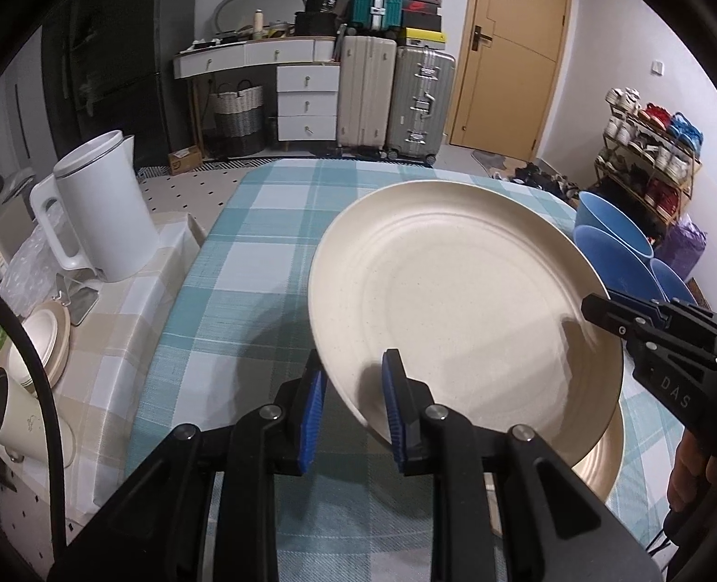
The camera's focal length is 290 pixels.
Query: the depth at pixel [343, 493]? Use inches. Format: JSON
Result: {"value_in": 7.0}
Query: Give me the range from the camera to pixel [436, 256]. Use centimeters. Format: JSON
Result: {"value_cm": 19.3}
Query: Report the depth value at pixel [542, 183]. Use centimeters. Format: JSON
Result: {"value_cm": 185.7}
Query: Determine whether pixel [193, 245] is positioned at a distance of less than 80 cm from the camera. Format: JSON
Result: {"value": true}
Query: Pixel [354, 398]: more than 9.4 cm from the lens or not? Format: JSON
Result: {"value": true}
